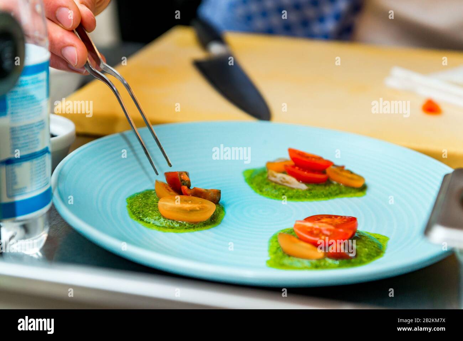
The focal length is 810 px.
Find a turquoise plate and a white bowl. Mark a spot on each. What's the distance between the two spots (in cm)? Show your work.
Turquoise plate: pixel (249, 210), depth ≈ 57.0 cm
White bowl: pixel (60, 138), depth ≈ 58.9 cm
Offset across the image ≈ 14.5 cm
Depth offset = 58.9 - 57.0 = 1.9 cm
Straight-line distance = sqrt(offset across the image^2 + depth offset^2) = sqrt(14.5^2 + 1.9^2) = 14.6 cm
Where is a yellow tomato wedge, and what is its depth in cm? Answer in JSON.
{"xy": [185, 208], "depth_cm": 53.3}
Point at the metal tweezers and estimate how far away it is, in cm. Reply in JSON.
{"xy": [110, 83], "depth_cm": 58.9}
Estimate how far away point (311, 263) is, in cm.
48.7
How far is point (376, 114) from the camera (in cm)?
78.0
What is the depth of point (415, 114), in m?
0.777
